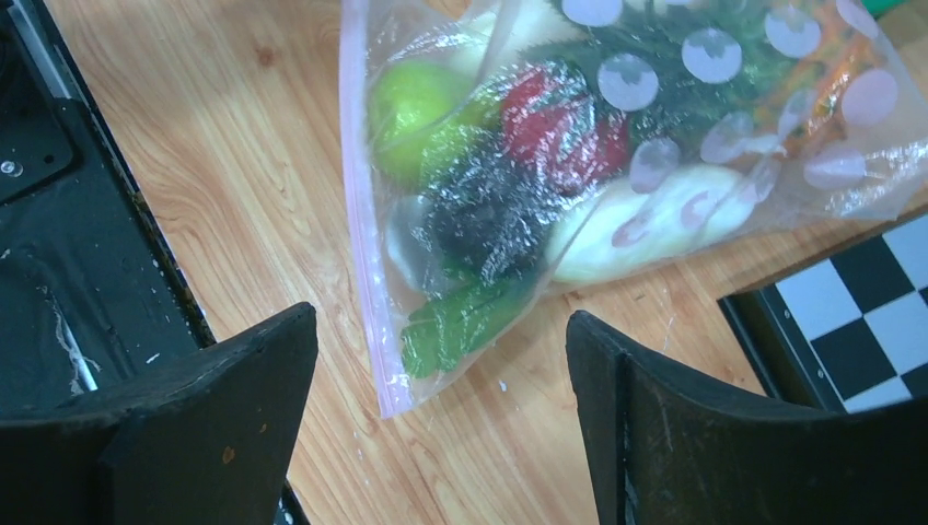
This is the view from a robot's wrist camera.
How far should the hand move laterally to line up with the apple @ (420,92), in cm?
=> 1.5 centimeters left
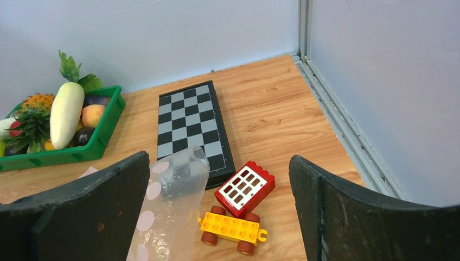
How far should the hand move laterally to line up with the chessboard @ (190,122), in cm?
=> 8.4 centimeters left
